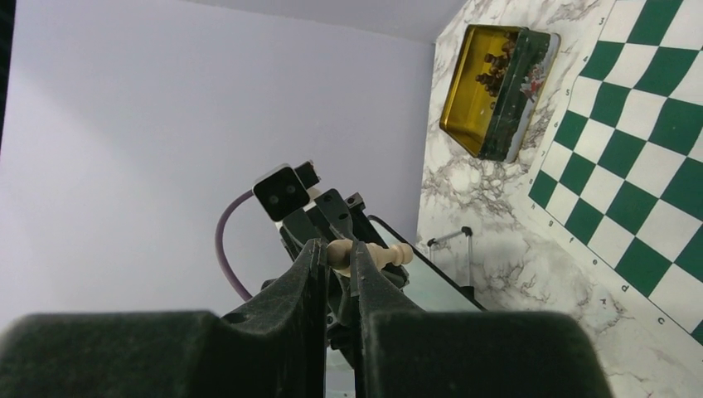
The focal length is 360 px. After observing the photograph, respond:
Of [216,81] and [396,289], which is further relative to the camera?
[216,81]

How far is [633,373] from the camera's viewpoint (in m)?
0.297

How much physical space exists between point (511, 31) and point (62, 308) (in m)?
0.985

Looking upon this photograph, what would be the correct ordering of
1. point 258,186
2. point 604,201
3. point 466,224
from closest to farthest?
point 258,186
point 604,201
point 466,224

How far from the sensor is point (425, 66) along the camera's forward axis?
0.906 metres

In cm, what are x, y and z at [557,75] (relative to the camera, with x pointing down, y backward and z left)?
(-15.1, -42.7, -24.5)

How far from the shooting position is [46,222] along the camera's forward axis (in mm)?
757

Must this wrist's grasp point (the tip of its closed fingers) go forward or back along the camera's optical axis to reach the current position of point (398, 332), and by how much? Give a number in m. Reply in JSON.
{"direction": "back", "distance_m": 0.117}

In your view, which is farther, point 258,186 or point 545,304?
point 545,304

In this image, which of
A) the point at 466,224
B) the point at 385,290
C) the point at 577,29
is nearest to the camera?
the point at 385,290

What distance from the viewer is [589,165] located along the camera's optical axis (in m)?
0.364

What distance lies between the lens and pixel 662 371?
27.5cm

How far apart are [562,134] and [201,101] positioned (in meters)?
0.729

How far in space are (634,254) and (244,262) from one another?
2.344ft

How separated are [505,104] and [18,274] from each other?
97.9cm

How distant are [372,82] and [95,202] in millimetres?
683

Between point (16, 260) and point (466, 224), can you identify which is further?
point (16, 260)

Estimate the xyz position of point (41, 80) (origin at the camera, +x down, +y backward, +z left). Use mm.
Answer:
(-259, -765, 670)

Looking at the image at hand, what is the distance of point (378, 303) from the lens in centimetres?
8.2

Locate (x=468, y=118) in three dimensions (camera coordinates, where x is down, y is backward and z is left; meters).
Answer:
(-0.144, -0.621, -0.199)

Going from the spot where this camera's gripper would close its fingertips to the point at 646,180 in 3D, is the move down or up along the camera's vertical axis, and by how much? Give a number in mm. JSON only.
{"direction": "up", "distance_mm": 37}

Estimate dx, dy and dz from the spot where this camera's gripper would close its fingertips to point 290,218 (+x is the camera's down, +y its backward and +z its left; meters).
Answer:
(-0.004, -0.152, 0.047)

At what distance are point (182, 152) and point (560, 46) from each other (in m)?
0.740

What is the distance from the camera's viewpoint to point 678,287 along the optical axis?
0.882ft

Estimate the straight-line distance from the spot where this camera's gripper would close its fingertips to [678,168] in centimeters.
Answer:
29.4

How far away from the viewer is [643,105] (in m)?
0.312

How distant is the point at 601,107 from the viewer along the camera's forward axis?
1.166 feet
